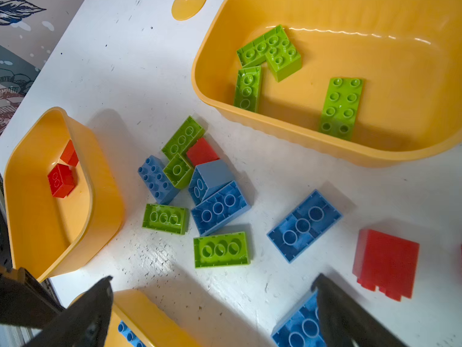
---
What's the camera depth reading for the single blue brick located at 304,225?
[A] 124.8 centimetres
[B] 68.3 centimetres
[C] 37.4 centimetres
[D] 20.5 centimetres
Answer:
D
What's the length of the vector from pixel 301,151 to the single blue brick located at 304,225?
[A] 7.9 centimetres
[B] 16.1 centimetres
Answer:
A
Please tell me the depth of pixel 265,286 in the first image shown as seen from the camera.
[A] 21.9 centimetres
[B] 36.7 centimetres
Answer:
A
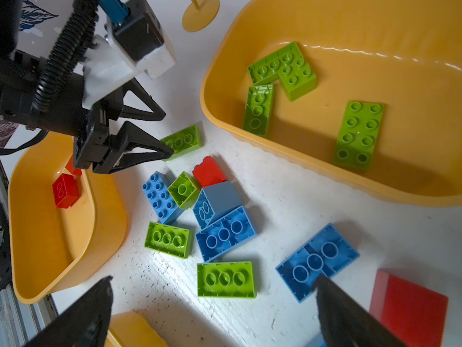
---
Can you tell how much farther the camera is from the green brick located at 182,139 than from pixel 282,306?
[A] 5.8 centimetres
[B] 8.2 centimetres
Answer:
B
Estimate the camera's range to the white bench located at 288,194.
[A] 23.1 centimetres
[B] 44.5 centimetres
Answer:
A
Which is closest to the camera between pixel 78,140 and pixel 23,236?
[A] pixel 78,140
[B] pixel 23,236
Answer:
A
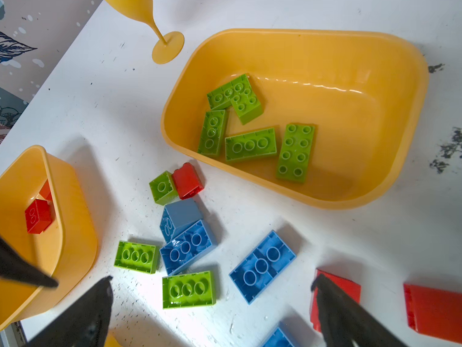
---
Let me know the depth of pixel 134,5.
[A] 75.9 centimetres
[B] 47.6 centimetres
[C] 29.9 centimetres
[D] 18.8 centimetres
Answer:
C
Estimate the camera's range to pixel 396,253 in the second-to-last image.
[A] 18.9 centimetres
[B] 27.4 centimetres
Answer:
A
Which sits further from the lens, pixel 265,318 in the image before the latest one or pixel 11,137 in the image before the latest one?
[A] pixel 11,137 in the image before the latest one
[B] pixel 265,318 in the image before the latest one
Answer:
A
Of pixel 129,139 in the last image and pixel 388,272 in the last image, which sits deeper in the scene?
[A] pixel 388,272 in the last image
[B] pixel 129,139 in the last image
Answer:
B
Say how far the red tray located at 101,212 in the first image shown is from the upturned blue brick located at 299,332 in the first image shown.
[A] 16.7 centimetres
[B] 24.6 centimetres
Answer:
B
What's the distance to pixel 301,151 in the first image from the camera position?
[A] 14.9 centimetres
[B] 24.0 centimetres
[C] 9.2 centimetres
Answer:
B
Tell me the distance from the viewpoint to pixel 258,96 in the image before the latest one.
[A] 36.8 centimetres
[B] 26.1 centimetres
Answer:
B
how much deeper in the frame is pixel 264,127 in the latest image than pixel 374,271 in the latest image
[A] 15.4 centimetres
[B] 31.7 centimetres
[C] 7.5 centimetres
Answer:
C
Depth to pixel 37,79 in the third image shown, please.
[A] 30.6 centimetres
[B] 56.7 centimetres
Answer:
B
